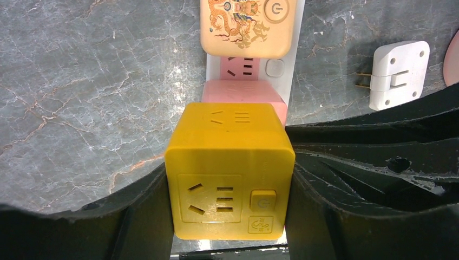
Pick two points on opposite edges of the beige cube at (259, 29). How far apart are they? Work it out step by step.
True size ≈ 5.5 cm
Endpoints: (201, 29), (293, 29)
Size in pixels = 293 - 201 = 92 px
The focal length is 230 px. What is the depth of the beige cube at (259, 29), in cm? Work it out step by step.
Depth = focal length · true size / size in pixels = 230 · 5.5 / 92 = 13.8 cm
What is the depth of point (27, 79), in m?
0.229
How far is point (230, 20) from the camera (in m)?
0.137
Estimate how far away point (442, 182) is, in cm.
10.2
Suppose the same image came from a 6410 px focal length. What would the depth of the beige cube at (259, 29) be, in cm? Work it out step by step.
Depth = focal length · true size / size in pixels = 6410 · 5.5 / 92 = 383.2 cm
